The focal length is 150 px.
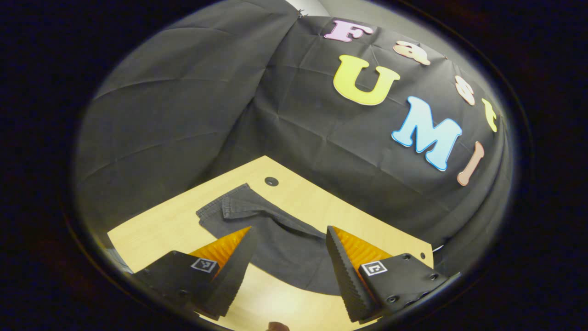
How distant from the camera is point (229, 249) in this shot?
3.55 inches

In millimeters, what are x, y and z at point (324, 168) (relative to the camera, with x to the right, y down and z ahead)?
(189, 8, 912)

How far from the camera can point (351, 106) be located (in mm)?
728

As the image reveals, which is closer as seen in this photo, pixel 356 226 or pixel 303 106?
pixel 356 226

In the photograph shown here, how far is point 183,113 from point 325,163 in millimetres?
974

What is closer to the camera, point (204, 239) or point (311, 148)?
point (204, 239)

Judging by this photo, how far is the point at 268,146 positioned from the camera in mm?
1146

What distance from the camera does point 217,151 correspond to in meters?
1.196

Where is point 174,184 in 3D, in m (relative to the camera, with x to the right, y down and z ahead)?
(-0.941, 0.145, 0.867)

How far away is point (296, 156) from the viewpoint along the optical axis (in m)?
1.013

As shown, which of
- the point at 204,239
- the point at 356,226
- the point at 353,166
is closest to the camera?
the point at 204,239

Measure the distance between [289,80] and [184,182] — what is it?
1.228 m

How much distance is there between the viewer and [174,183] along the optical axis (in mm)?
866

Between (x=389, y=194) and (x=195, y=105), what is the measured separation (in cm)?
133.7

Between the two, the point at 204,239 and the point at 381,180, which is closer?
the point at 204,239

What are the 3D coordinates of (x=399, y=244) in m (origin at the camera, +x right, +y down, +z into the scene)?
(0.517, 0.426, 0.487)

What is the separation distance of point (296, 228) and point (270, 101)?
1.027 m

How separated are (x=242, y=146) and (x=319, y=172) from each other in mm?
791

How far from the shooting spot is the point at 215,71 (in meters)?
0.605

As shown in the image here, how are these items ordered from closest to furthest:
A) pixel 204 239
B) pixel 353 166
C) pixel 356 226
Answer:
pixel 204 239 → pixel 356 226 → pixel 353 166

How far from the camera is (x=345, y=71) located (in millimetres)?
651

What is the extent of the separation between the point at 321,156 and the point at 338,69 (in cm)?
63.9

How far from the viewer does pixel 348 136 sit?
0.786 meters
